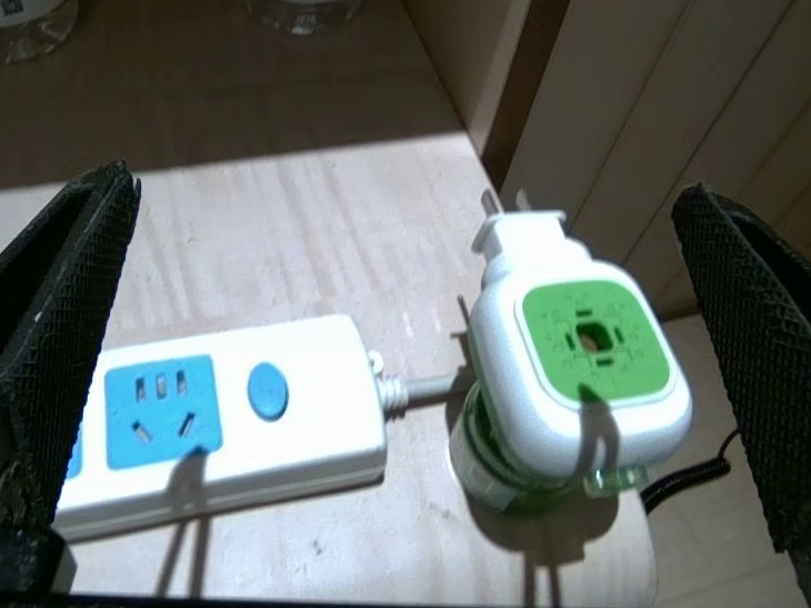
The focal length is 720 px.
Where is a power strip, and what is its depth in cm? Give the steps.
Position in the image: (239, 418)
Edge pixels: (193, 337), (225, 509)
Apparent size = sqrt((225 - 193)**2 + (509 - 337)**2) = 175 px
Actual size ~ 5.8 cm
Distance = focal length * actual size / apparent size = 720 * 5.8 / 175 = 23.9 cm
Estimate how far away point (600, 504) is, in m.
0.254
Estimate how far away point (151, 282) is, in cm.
29.7
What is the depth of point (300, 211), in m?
0.325
